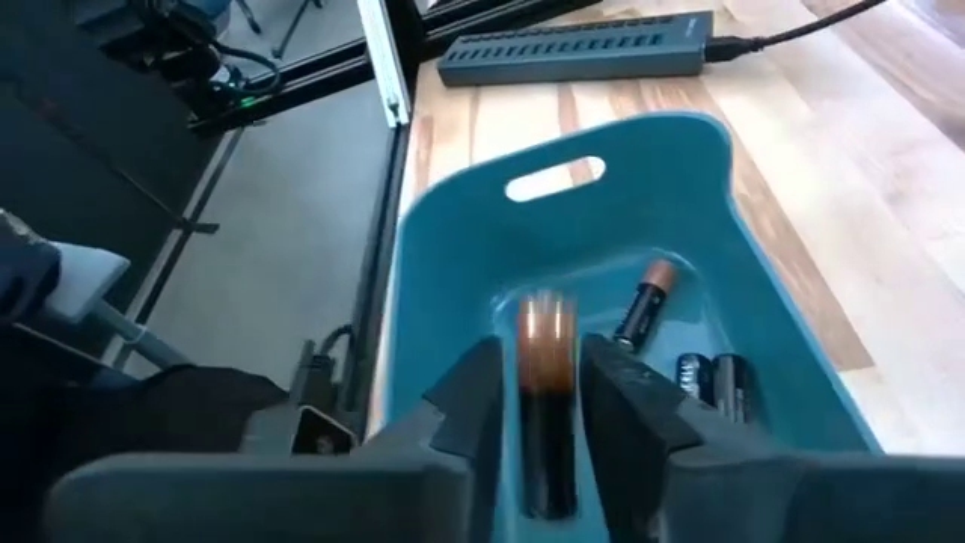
### How should the jaws travel relative to themselves to get to the black-and-copper battery located at 551,484? Answer in cm. Roughly is fine. Don't use digits.
Right: zero centimetres, down: two centimetres, back: two centimetres

